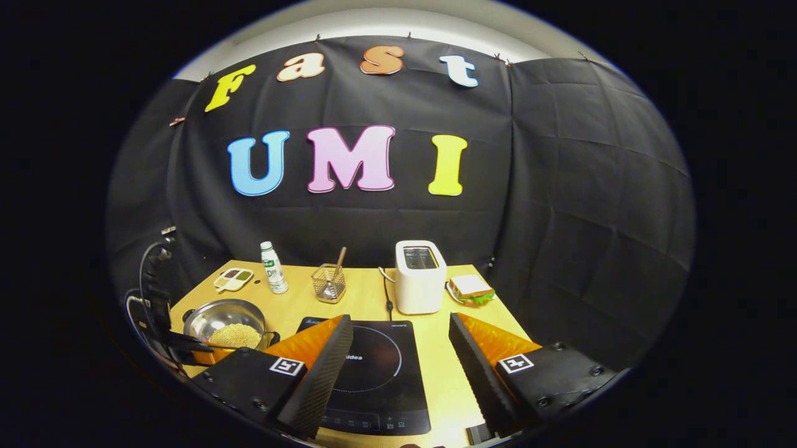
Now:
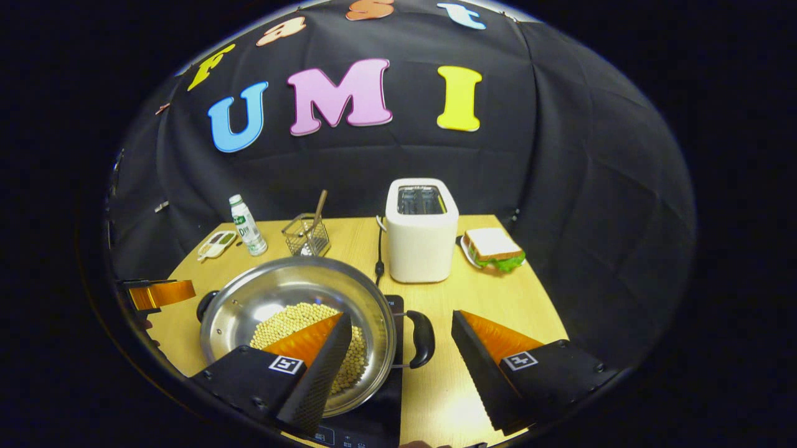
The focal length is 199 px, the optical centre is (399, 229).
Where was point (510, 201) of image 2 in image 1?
[487, 252]
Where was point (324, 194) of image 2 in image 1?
[343, 250]
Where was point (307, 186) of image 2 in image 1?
[318, 237]
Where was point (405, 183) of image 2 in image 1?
[406, 244]
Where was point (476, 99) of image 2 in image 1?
[460, 166]
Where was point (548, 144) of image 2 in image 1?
[518, 201]
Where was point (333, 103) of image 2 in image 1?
[346, 167]
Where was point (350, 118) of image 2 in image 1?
[359, 183]
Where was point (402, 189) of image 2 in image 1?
[405, 249]
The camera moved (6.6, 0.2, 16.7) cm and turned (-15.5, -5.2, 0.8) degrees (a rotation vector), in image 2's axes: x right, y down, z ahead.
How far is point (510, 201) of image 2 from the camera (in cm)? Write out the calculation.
In image 1: (487, 252)
Lens distortion: too large to triangulate
Depth by eye ≈ 77.9 cm
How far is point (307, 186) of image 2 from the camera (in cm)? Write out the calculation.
In image 1: (318, 237)
Lens distortion: too large to triangulate
Depth by eye ≈ 70.2 cm
